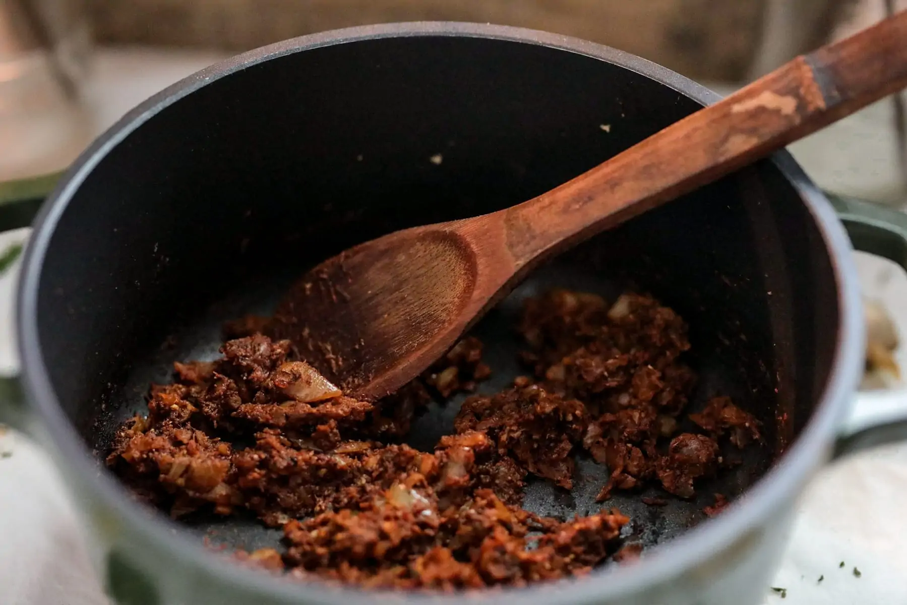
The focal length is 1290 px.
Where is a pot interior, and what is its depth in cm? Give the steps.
Location: (384, 177)
Edge pixels: (63, 215), (825, 253)
Span in pixels = √((825 - 63)² + (253 - 215)²) = 763 px
True span ≈ 20.2 cm
Depth = focal length · true span / span in pixels = 1290 · 20.2 / 763 = 34.2 cm
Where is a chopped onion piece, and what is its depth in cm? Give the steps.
Location: (304, 383)
Edge pixels: (275, 372), (339, 396)
Span in pixels = √((339 - 275)² + (396 - 372)²) = 68 px
True span ≈ 1.8 cm
Depth = focal length · true span / span in pixels = 1290 · 1.8 / 68 = 34.1 cm
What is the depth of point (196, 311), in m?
0.370
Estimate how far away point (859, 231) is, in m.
0.302
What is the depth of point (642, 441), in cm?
33.7
